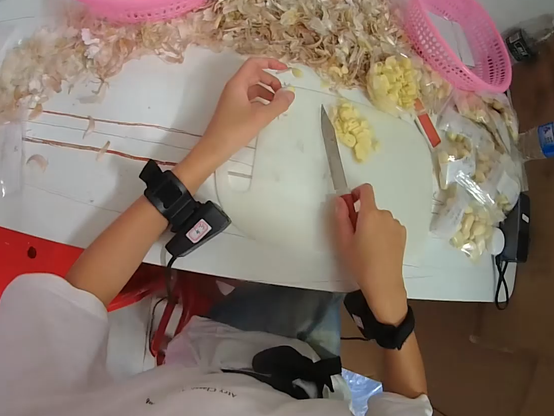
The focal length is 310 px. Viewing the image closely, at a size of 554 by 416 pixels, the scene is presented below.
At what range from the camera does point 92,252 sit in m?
0.268

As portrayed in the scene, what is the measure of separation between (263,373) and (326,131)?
0.339m

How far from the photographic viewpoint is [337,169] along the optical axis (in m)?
0.374

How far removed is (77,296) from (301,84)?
37.4 centimetres

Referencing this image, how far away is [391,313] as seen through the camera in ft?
1.006

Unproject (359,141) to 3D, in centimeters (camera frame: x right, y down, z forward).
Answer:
(11.1, -9.0, 40.0)

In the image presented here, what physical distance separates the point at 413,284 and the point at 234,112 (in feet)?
1.105

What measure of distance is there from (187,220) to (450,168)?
39.2 centimetres

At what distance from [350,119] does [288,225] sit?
16.5 cm

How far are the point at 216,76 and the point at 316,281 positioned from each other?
287 mm

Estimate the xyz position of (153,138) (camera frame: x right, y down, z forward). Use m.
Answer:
(-0.147, -0.084, 0.342)

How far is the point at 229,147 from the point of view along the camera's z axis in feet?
0.998

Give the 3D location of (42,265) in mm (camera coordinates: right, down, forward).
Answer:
(-458, 111, 469)

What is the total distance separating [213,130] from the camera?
302mm

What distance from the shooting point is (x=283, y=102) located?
1.032 ft

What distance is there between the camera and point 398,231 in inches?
12.90

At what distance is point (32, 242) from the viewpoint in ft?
1.535

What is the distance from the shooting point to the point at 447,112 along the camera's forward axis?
454mm
